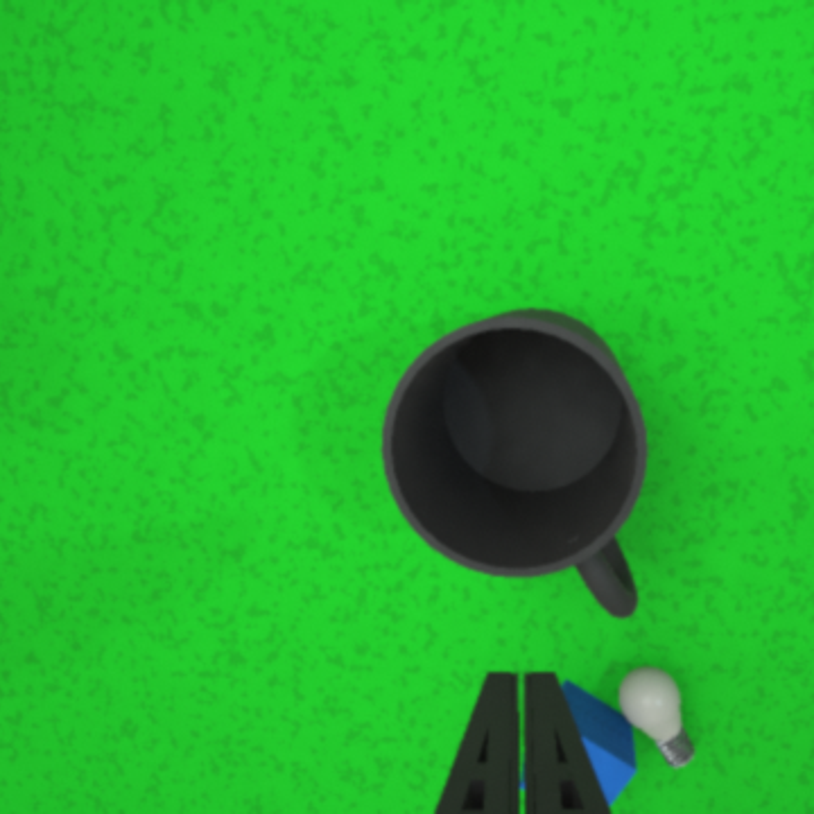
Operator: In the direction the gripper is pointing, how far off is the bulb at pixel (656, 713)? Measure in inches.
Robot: roughly 5.9 inches
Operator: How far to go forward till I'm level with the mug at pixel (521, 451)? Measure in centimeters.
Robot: roughly 18.0 centimeters
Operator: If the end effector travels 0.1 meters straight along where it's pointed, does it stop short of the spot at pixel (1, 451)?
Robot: yep
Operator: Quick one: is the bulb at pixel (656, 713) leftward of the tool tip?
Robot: nope
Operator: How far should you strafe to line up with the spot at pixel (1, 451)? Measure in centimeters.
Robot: 23.7 centimeters to the left
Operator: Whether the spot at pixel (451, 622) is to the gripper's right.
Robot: nope
